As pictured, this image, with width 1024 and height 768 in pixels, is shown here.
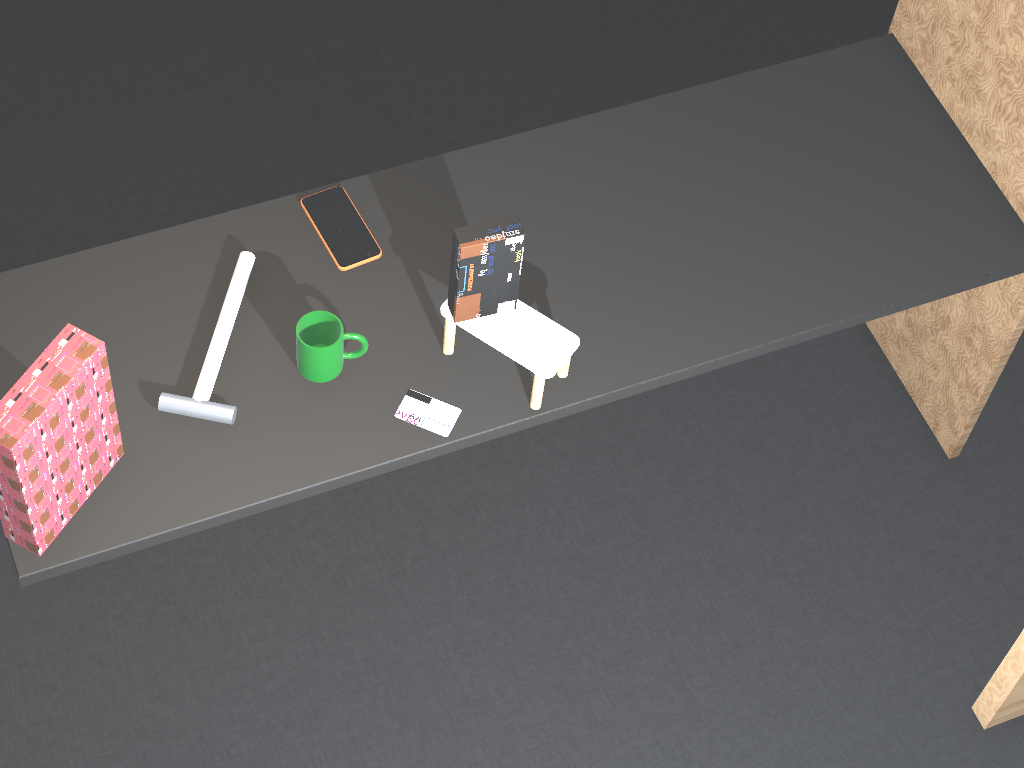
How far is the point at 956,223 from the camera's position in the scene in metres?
3.127

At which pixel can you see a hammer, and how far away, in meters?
[214,356], 2.845 meters

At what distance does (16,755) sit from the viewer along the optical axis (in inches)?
124.00

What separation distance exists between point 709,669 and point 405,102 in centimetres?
138.3

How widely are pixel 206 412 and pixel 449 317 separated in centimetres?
37.9

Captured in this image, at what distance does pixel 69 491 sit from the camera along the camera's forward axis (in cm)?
265.8

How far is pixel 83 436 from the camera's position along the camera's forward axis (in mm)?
2616

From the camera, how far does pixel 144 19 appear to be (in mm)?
4066

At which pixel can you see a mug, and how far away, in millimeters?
(323, 346), 2896 millimeters

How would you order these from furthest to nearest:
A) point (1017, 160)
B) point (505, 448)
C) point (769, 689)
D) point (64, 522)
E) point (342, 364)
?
point (505, 448), point (769, 689), point (1017, 160), point (342, 364), point (64, 522)

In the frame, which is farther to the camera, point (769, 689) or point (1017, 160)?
point (769, 689)

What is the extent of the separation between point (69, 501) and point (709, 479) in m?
1.307

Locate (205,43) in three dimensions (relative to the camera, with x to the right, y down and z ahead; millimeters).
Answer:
(-642, -713, 4041)

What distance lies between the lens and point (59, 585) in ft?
10.907

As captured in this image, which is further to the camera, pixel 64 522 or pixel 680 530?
pixel 680 530

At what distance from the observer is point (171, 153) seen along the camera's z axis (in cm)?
387.1

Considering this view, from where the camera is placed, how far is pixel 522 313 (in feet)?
9.319

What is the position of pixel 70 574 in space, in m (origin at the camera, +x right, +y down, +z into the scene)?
(-0.764, 0.330, 3.338)

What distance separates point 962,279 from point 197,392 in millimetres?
1214
